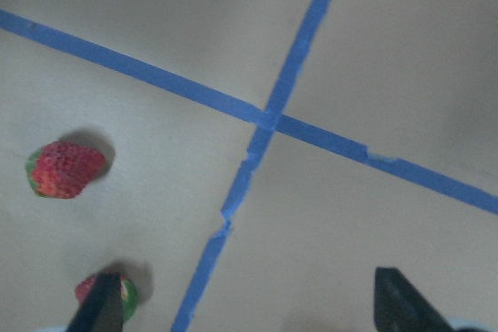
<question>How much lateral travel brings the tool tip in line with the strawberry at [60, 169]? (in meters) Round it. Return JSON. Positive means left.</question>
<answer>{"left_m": 0.09}</answer>
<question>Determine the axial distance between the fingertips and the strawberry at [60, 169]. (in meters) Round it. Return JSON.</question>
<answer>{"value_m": 0.05}</answer>
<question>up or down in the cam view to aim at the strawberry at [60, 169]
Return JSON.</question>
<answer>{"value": "up"}</answer>
